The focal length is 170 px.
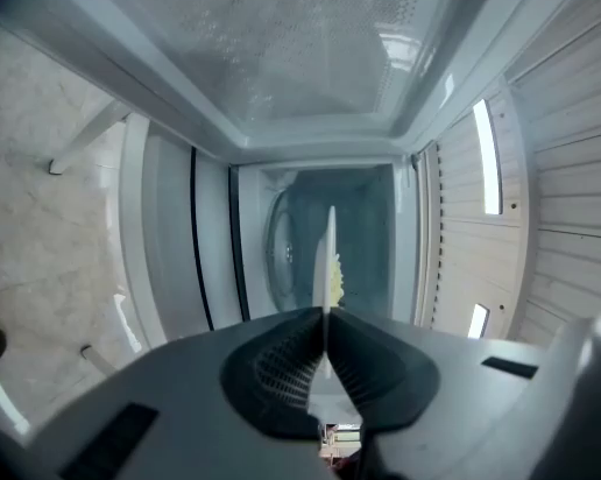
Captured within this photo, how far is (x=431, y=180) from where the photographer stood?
2.099 meters

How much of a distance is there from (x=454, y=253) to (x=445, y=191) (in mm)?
908

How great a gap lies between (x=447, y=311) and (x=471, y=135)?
2.467m

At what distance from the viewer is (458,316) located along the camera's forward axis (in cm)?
179.8

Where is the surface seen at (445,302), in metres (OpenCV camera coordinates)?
(2.182, 1.021, 2.117)

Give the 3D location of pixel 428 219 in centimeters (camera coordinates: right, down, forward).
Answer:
(191.8, -28.1, 223.0)

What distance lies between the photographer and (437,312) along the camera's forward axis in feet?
7.670

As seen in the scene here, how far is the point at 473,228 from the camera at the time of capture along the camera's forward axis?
1.495 meters

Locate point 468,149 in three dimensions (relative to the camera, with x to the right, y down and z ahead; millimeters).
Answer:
(1940, -1027, 1333)

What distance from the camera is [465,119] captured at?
4.063ft

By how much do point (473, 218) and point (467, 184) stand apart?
0.423m

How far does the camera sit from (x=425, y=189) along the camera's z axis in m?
2.174

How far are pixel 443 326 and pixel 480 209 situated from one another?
6.374 ft

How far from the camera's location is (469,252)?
5.197 feet

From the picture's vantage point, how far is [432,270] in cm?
231.7

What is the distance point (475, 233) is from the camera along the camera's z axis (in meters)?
1.460
